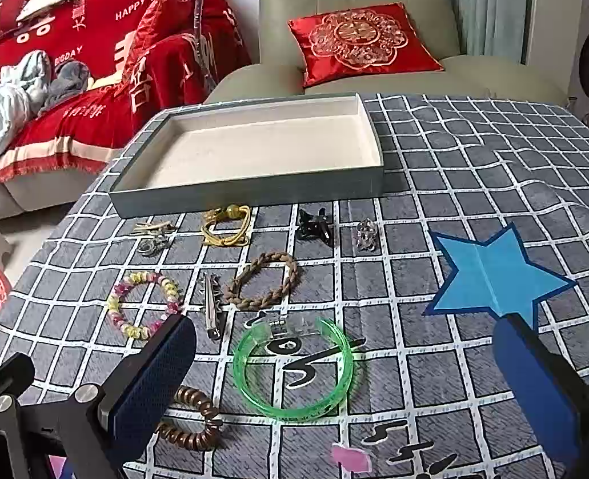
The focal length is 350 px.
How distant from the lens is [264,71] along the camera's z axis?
3.055 ft

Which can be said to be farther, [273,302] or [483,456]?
[273,302]

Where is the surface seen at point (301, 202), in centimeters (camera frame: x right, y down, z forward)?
(0.6, -3.6, 34.1)

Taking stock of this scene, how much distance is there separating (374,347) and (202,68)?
0.974 metres

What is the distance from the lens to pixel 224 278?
0.280 m

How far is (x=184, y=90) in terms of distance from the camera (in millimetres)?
923

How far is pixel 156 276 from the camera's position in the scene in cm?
28.8

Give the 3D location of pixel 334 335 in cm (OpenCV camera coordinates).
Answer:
(2.5, 6.3, 22.6)

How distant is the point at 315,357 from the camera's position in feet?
0.721

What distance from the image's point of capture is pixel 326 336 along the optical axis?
23.1 centimetres

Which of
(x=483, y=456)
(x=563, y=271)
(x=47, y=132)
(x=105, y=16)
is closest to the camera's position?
(x=483, y=456)

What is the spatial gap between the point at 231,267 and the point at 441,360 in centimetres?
17.7

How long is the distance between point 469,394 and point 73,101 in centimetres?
155.6

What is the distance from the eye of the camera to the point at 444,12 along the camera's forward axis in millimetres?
1075

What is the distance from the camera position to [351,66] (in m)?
0.890

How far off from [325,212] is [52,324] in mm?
279

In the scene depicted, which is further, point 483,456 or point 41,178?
point 41,178

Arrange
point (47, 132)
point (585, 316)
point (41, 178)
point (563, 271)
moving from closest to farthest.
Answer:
1. point (585, 316)
2. point (563, 271)
3. point (47, 132)
4. point (41, 178)

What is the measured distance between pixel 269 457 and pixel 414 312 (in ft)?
0.450

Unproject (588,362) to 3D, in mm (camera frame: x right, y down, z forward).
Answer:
(199, 92, 170)

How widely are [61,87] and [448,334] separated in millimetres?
1696

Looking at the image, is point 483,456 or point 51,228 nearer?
point 483,456

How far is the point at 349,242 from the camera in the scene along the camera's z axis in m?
0.292
